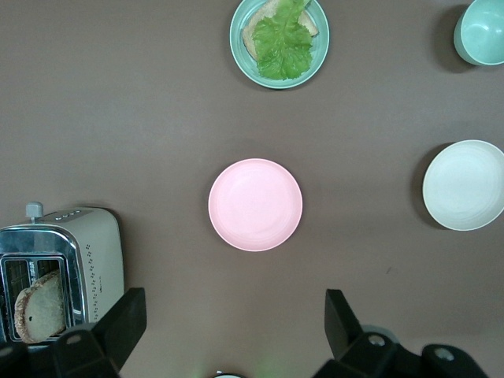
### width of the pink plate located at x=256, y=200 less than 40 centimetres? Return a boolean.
true

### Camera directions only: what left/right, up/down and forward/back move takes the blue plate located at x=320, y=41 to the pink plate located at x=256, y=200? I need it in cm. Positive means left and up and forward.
(12.8, -31.8, 5.7)

